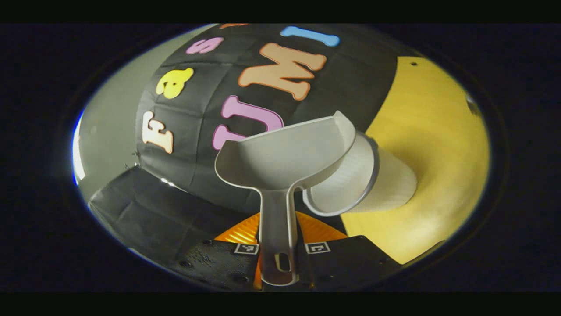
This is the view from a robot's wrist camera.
The depth gap between the spot at pixel (316,250) and the farther spot at pixel (250,230) is 32 millimeters.
The spot at pixel (257,236) has a depth from the camera of 88 millimeters.
The distance separating the spot at pixel (231,252) and the spot at pixel (257,236) is roughly 31 millimeters.
The range from the camera to the spot at pixel (312,247) is 64 millimeters.
